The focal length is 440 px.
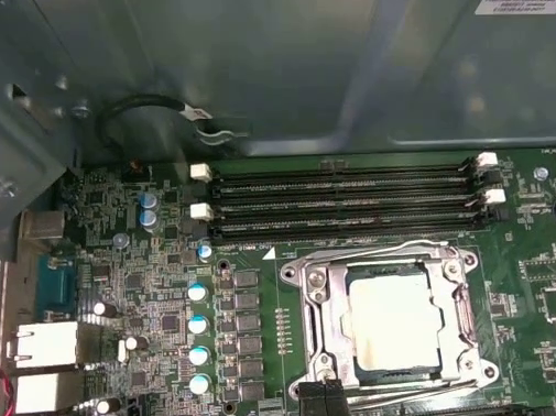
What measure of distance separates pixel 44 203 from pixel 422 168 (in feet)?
0.621

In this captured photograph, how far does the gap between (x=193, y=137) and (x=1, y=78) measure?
0.289ft

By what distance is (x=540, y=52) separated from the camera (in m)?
0.166

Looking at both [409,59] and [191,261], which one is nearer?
[409,59]

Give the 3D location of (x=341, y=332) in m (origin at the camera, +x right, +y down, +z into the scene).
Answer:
(0.030, 0.059, 0.202)

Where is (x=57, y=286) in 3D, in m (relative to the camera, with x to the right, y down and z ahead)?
(-0.101, 0.036, 0.202)

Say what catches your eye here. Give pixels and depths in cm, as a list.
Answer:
- grey case wall (278, 47): 15.9 cm
- silver cpu cover (327, 312): 20.5 cm
- thin metal lever rod (432, 390): 19.9 cm

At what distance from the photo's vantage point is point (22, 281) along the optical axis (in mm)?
186

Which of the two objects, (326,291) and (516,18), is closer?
(516,18)

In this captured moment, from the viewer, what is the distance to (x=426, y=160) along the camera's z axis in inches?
9.36

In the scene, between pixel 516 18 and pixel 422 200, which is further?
pixel 422 200

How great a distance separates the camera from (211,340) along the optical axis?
0.205 m

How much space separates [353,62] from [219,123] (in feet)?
0.231

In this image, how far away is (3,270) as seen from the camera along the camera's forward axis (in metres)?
0.175

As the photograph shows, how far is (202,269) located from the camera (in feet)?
0.705

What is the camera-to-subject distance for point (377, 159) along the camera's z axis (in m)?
0.236

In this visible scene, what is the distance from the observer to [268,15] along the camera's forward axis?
0.474ft

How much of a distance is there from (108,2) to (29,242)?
11.2 cm
